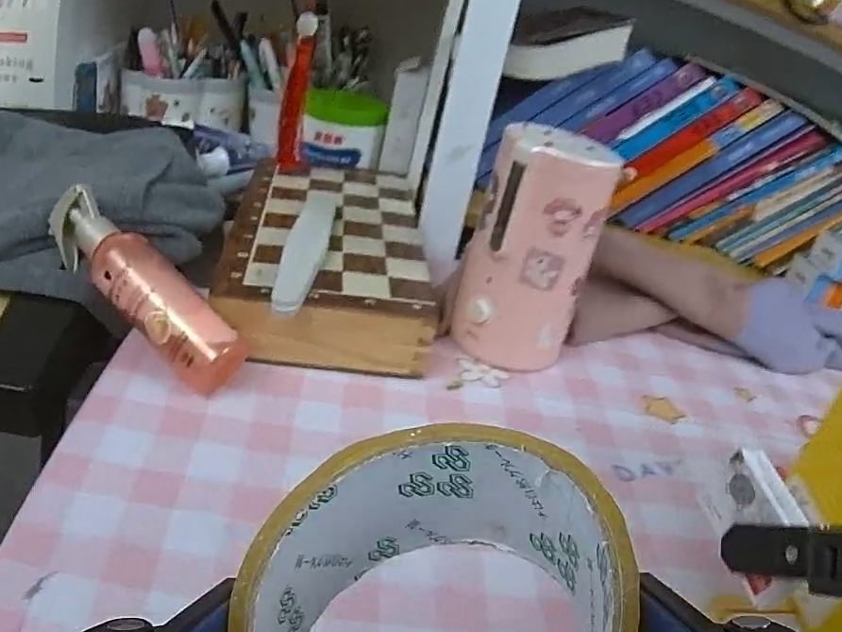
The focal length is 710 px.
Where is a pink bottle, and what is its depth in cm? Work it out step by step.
Position in the image: (540, 227)
Endpoints: (476, 230), (588, 268)
Apparent span = sqrt((588 - 476)^2 + (268 - 230)^2) = 118 px
True span ≈ 7.9 cm
Distance from the camera = focal length * true span / apparent span = 710 * 7.9 / 118 = 47.5 cm
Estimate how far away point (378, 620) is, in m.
0.306
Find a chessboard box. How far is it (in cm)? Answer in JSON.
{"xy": [367, 316], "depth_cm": 42.8}
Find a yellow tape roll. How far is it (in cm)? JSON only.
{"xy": [456, 483], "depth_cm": 15.2}
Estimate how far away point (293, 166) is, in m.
0.586
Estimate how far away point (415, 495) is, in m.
0.153
